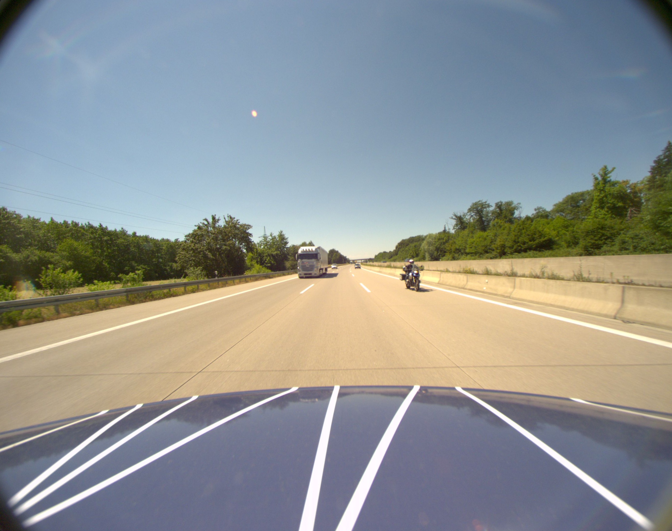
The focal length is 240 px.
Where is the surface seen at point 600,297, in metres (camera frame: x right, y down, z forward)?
(6.95, 0.76, 6.24)

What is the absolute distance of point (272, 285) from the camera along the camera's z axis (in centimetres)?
2013

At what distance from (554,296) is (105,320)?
48.6 feet

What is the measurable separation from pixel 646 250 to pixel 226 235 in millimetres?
45469

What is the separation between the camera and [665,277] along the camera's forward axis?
6.64m

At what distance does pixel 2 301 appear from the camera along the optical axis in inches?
398

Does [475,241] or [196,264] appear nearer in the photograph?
[196,264]

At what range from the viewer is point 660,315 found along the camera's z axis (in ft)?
16.5

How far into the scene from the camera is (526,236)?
41.6 meters

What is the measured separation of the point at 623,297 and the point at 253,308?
10.8 m

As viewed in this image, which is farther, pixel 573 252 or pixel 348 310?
pixel 573 252

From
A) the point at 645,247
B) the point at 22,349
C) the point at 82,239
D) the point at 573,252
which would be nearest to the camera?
the point at 22,349

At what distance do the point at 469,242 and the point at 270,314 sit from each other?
61.3 metres

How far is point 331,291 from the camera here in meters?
14.1

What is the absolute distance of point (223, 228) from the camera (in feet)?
92.6

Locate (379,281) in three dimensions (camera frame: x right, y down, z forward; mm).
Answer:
(3656, 1178, 20637)

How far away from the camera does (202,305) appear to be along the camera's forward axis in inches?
408

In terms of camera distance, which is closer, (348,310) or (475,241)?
(348,310)

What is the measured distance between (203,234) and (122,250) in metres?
77.4

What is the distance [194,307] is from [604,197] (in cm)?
9363

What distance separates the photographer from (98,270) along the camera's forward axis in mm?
68735

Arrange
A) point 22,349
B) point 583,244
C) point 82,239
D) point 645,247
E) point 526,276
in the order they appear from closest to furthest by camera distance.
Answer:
point 22,349, point 526,276, point 645,247, point 583,244, point 82,239

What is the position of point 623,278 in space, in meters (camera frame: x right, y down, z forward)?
(9.24, 0.32, 7.61)
